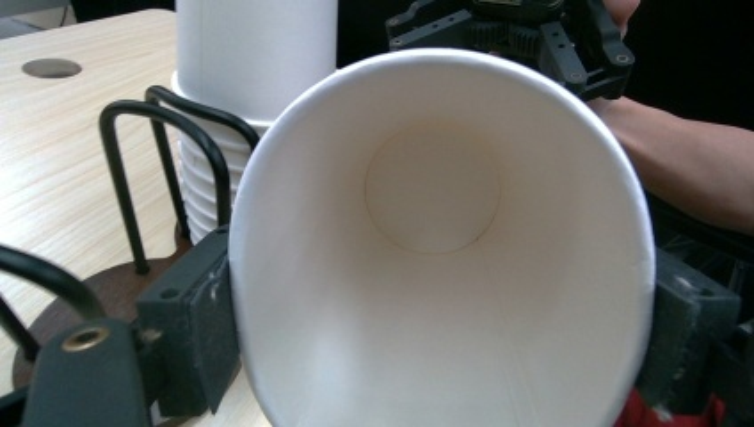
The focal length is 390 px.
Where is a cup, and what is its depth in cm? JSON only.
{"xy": [434, 267], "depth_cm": 14.6}
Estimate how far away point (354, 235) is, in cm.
13.4
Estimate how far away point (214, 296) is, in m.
0.070
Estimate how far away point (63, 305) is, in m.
0.214
